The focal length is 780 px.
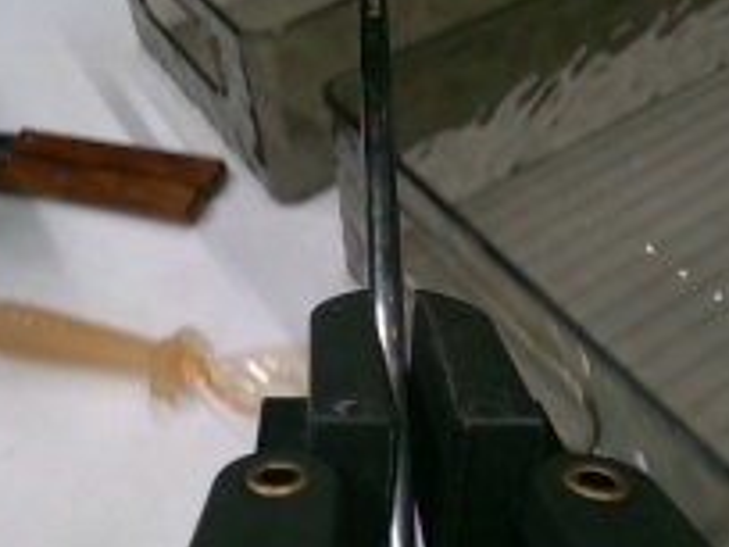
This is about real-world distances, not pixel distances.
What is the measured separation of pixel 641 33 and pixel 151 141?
20.0 centimetres

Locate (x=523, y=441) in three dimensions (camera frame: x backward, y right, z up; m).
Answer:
(-0.073, 0.015, -0.016)

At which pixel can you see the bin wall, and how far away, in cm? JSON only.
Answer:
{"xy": [705, 459], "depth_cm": 14.3}

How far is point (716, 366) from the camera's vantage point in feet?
0.80

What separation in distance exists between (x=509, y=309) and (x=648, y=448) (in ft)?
0.14

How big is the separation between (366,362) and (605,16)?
9.13 inches

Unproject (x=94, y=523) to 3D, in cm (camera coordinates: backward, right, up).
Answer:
(-21.9, -7.8, -7.3)

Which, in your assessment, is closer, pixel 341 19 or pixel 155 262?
pixel 341 19

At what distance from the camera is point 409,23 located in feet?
0.89

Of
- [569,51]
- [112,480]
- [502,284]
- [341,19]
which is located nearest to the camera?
[502,284]

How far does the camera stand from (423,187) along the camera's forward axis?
19.3cm

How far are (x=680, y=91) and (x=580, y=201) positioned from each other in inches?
3.19

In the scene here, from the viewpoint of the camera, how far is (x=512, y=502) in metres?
0.07

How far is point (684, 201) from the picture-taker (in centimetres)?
29.0

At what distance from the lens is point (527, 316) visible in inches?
6.94

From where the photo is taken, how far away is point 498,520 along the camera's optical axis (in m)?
0.07

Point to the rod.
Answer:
[373,119]

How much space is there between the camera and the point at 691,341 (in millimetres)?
250

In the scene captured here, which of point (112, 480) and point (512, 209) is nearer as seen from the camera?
point (112, 480)
